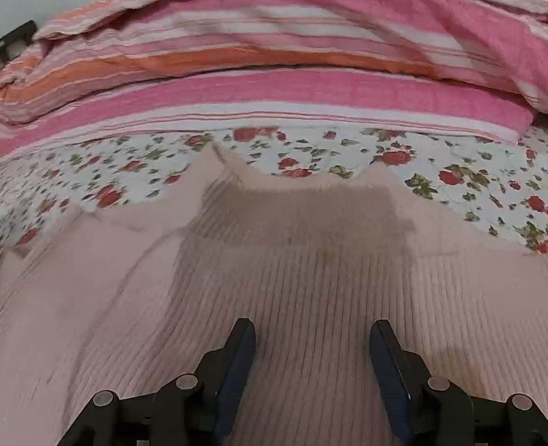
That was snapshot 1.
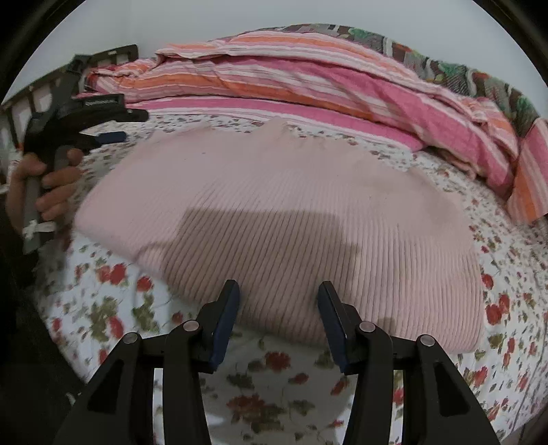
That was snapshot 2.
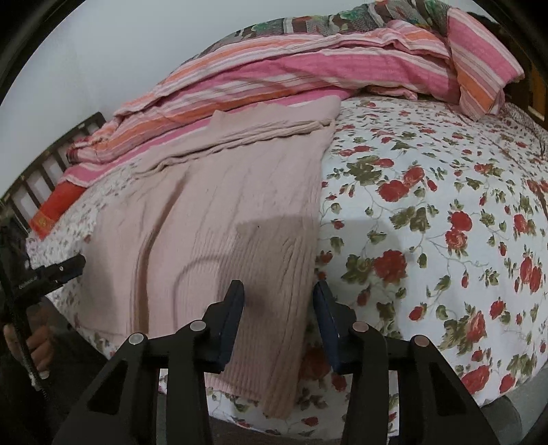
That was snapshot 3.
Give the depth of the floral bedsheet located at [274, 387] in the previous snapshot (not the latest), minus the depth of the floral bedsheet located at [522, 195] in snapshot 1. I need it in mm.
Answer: -69 millimetres
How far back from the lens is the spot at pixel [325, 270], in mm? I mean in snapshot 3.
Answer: 123 millimetres
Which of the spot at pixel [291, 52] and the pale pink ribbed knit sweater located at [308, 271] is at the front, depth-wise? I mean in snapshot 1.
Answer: The pale pink ribbed knit sweater located at [308, 271]
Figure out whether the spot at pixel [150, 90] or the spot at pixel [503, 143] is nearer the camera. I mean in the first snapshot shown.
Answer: The spot at pixel [503, 143]
